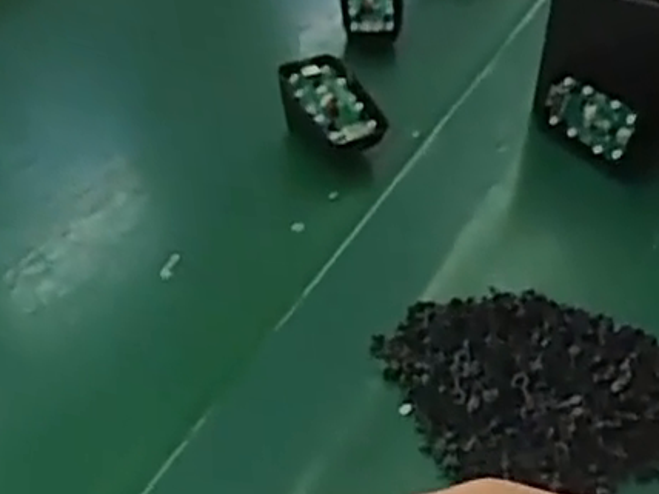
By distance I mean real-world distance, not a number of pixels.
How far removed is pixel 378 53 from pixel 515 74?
3.61 inches

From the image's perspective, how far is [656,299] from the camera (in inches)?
22.20

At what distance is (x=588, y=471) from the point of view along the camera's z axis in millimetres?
400

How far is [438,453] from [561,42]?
12.91 inches

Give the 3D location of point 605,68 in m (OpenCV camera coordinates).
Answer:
(0.183, -0.118, 0.686)

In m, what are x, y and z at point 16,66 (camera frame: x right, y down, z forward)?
(-0.231, -0.133, 0.796)

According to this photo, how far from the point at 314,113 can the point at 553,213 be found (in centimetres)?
14.5

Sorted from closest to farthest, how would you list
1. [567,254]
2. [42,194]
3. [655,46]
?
[567,254] < [655,46] < [42,194]

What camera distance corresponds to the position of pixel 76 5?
0.756 m

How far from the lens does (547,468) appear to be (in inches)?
15.85

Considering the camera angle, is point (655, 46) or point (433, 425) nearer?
point (433, 425)

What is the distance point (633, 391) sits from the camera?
0.430m

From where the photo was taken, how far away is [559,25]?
621 millimetres

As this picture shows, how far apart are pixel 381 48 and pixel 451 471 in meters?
0.363

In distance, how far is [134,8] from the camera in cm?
77.7

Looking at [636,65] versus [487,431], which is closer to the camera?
[487,431]

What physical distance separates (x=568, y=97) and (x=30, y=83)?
16.50 inches

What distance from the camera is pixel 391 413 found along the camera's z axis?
43.8cm

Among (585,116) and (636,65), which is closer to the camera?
(585,116)

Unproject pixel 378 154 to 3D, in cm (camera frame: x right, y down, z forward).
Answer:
(2.8, -5.4, 61.4)

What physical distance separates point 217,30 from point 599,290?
39.8 cm

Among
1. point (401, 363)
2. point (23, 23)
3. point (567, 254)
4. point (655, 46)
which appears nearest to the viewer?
point (401, 363)

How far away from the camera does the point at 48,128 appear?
0.838 m
